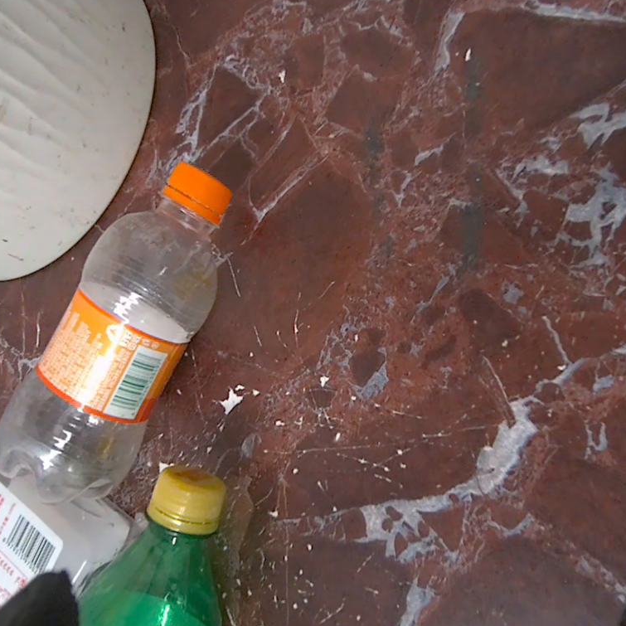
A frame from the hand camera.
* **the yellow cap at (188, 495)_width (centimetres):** 2.9
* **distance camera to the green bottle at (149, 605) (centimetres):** 22.2
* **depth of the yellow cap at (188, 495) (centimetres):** 23.1
